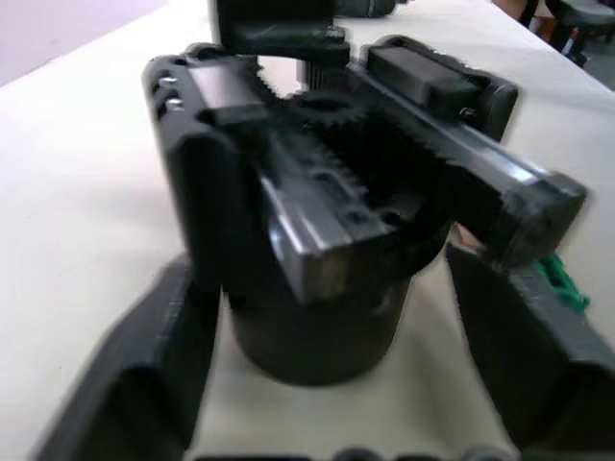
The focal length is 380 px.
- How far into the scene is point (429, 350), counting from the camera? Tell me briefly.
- The camera is separated from point (429, 350) by 9.7 cm.
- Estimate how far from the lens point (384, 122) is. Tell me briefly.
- The camera sees point (384, 122) at a depth of 6.5 cm.
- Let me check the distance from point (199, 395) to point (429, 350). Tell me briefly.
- The estimated distance from point (429, 350) to point (199, 395) is 5.9 cm.
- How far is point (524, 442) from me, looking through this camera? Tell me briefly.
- In camera coordinates, point (524, 442) has a depth of 6.2 cm.
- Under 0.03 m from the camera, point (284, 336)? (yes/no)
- No
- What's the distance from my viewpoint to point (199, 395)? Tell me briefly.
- The distance between the lens and point (199, 395) is 6.8 cm.
